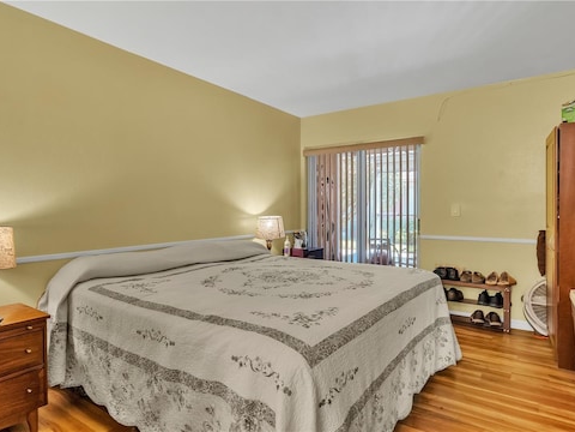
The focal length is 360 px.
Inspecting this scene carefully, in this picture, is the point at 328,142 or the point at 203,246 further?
the point at 328,142

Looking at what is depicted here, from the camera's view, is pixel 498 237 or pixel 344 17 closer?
pixel 344 17

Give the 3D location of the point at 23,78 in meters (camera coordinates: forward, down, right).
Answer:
(2.32, -0.90, -1.74)

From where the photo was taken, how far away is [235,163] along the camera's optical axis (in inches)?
155

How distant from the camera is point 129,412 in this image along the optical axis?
1.76 metres

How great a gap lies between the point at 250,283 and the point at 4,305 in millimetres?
1532

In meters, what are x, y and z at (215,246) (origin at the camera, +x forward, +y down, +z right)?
(3.24, 0.28, -0.66)

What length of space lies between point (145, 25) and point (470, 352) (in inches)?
139

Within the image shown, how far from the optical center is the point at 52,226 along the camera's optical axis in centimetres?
246

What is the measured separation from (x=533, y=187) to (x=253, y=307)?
10.5 feet

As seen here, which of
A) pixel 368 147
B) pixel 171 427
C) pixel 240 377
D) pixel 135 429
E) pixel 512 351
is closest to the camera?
pixel 240 377

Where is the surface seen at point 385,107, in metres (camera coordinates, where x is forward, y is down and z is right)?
(4.34, -1.31, 1.18)

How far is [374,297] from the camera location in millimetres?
1941

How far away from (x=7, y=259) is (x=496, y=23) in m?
3.38

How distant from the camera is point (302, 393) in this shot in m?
1.19

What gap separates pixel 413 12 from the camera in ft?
7.60

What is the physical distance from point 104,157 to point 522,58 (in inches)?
140

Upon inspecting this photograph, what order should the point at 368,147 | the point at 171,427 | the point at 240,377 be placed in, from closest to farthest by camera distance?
the point at 240,377 → the point at 171,427 → the point at 368,147

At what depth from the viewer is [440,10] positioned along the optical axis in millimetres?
2298

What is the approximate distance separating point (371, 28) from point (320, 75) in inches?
36.2

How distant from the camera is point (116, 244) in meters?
2.85

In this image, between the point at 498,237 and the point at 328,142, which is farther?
the point at 328,142

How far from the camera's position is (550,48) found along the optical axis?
2892 millimetres
